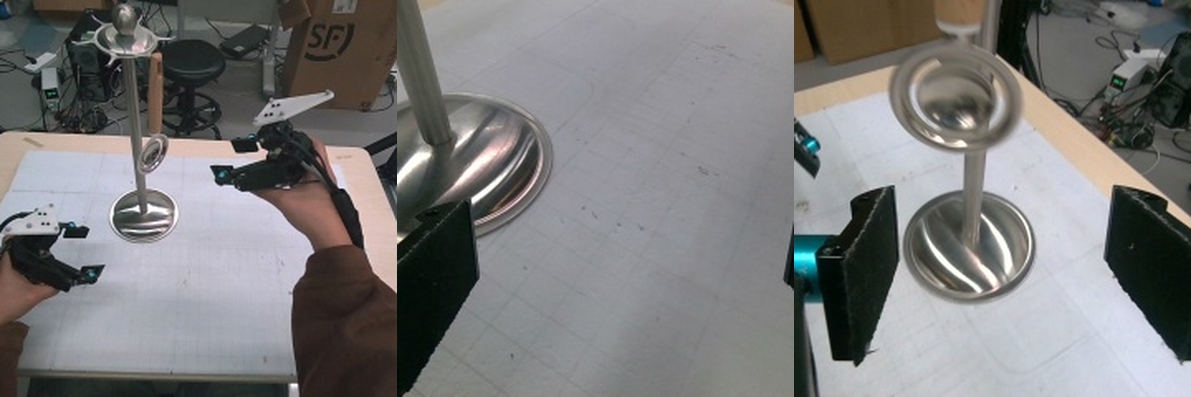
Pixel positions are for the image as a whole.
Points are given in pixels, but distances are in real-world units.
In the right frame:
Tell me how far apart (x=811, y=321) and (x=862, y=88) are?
0.413 meters

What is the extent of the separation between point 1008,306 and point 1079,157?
25.9cm

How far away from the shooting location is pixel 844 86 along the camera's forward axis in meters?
0.601

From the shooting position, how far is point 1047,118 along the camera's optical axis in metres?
0.584

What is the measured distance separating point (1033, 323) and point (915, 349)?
114 millimetres

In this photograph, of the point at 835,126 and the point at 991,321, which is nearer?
the point at 991,321

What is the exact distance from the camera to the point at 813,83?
5.474 feet

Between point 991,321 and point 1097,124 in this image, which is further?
point 1097,124

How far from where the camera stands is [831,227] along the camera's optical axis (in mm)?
400

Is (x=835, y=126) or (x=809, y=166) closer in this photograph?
(x=809, y=166)

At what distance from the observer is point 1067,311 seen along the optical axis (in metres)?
0.361

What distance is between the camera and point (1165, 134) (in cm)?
162.3

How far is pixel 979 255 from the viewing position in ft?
1.267

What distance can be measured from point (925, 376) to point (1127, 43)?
7.443ft

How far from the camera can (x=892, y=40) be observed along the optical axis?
1880mm

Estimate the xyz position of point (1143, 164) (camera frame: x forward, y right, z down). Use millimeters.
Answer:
(1491, 605, -136)

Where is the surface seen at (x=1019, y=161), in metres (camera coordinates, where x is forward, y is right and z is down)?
(0.495, 0.036, -0.051)

